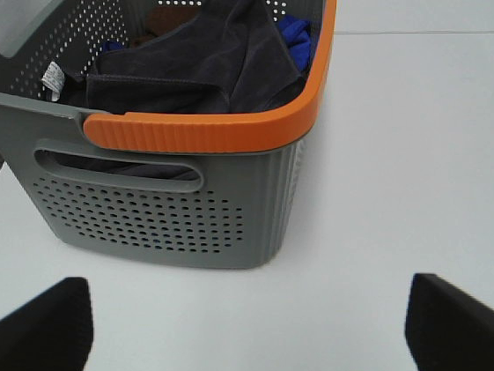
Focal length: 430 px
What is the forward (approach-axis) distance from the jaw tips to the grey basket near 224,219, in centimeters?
21.0 cm
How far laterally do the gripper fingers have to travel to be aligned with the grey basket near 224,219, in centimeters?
1.6 cm left
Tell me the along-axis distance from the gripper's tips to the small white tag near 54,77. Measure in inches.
12.7 in
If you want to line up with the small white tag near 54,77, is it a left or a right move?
left
